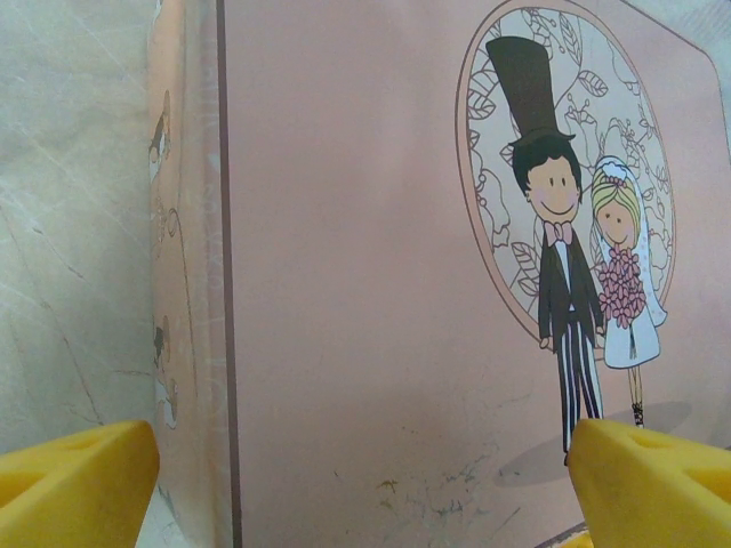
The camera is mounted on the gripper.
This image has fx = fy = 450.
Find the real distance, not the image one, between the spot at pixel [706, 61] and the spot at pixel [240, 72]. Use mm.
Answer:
229
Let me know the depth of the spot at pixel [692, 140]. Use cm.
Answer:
18.6
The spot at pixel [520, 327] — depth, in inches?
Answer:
4.5
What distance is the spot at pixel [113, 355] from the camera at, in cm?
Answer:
13.9
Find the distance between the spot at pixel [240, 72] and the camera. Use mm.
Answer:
80
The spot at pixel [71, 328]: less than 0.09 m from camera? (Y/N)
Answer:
N.
